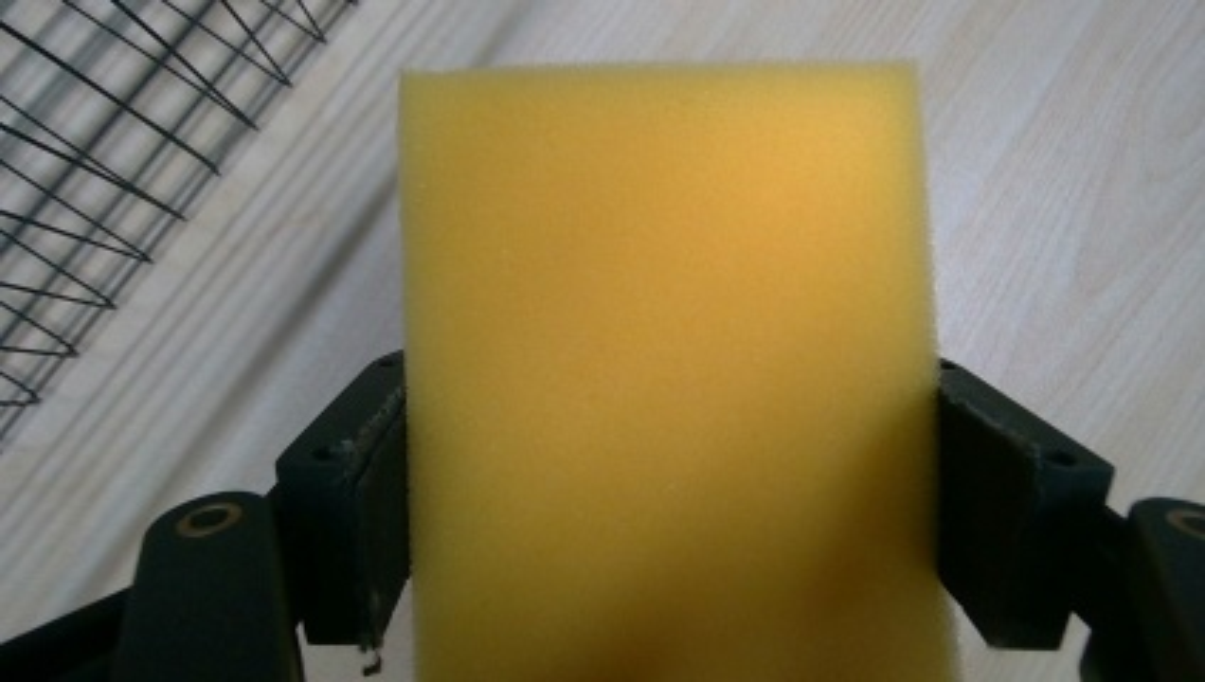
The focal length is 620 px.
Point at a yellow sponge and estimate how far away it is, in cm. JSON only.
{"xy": [672, 362], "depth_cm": 7.7}
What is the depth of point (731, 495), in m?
0.08
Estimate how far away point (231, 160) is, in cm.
14.8
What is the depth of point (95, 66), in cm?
14.7
